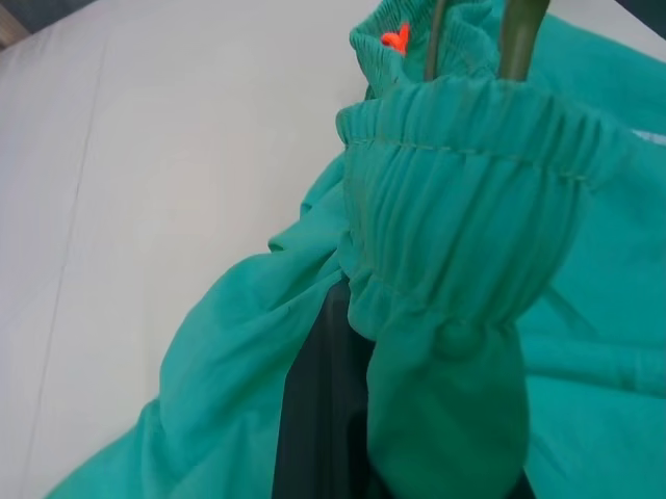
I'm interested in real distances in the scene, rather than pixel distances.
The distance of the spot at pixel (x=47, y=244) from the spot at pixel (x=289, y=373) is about 28.3 cm.
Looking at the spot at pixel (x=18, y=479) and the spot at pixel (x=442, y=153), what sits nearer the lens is the spot at pixel (x=442, y=153).
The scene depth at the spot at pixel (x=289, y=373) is 6.9 cm.
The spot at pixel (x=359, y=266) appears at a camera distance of 7.2 cm.
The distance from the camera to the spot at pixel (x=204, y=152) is 26.6 cm.
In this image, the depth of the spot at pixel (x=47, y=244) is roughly 27.9 cm.
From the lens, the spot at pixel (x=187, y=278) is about 21.4 cm away.
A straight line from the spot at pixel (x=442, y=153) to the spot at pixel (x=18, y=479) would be 23.7 cm long.
